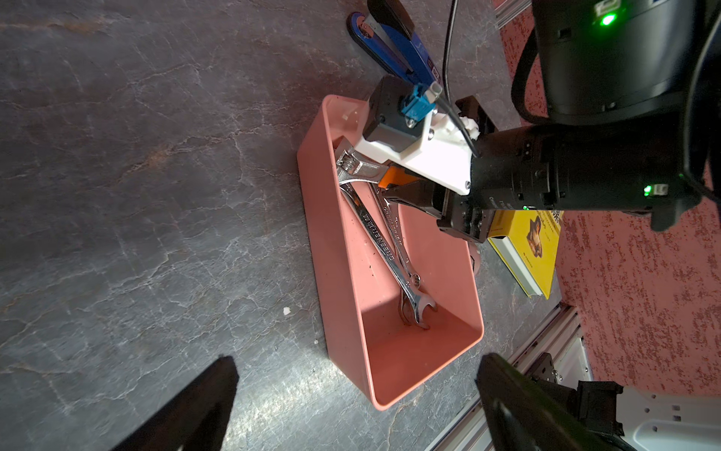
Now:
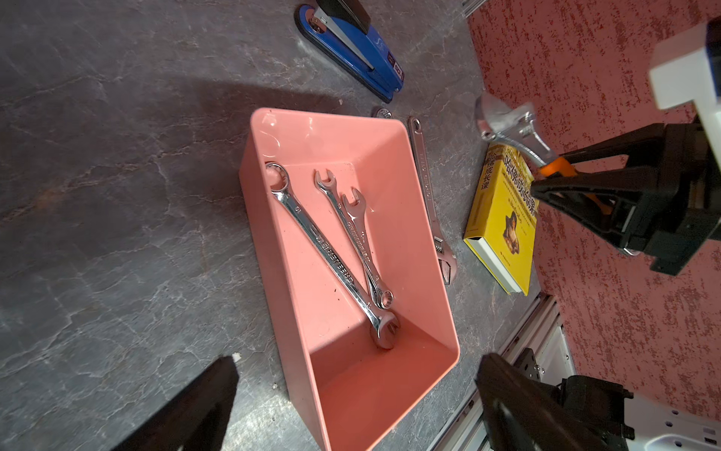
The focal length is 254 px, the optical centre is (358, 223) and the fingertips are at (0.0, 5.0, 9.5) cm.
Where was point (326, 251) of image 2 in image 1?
[371, 229]
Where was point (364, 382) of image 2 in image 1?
[394, 349]
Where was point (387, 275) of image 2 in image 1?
[415, 259]
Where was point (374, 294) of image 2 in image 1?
[407, 274]
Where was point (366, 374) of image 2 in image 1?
[395, 344]
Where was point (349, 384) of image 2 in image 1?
[380, 350]
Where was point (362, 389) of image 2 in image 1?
[392, 354]
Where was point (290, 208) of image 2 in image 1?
[344, 188]
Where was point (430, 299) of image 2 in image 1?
[459, 285]
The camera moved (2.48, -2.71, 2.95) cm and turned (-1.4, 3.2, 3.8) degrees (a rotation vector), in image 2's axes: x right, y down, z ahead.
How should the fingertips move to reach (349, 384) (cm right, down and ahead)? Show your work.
Same point in image 1: (380, 350)
Lens distortion: small
Without the rotation = (380, 350) rotated by (1.4, -3.2, -3.8) degrees = (374, 341)
Disparity in y = 341 - 384 = -43 px
Pixels from centre = 341 - 223 = 118 px
Depth = (focal length · move down - pixels from centre · move ahead) / disparity = (254 · (-2.71) - 118 · 2.95) / (-43) = (-688.34 - 348.1) / (-43) = -1036.44 / (-43) = 24.1 cm
Right of the camera ≈ -0.9 cm
Down from the camera ≈ 14.3 cm
Offset = (right, down, depth) - fingertips = (-0.9, 14.3, 24.1) - (0.0, 5.0, 9.5) = (-0.9, 9.3, 14.6) cm
Would the fingertips close on that exact spot? no
